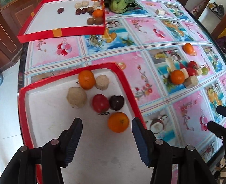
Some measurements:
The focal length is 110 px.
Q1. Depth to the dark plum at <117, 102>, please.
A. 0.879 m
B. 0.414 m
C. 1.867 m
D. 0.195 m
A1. D.

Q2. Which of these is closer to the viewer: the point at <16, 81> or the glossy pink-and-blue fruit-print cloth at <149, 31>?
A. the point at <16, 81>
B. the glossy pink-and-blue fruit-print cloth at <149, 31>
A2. B.

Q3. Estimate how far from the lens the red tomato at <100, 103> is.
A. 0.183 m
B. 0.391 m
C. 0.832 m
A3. A.

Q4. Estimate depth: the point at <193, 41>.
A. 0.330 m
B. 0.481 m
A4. A.

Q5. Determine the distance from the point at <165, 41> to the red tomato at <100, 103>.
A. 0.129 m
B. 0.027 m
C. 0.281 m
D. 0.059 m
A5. C.

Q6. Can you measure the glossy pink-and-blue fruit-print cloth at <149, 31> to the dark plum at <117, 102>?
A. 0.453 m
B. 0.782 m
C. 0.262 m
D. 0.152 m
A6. C.

